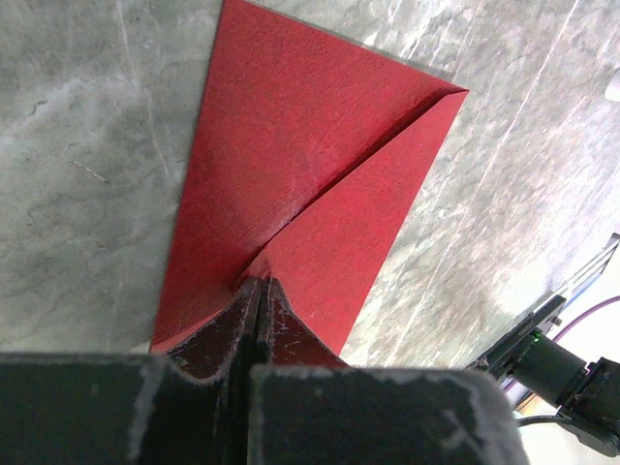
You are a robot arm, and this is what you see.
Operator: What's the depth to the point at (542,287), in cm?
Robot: Depth: 47.6cm.
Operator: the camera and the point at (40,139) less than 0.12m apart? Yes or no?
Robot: Yes
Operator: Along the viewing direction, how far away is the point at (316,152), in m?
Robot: 0.140m from the camera.
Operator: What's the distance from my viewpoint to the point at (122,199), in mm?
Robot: The depth is 103mm.
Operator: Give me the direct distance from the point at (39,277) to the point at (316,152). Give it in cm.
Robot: Just about 8.9cm.
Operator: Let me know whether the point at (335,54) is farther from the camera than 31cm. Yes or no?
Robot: No
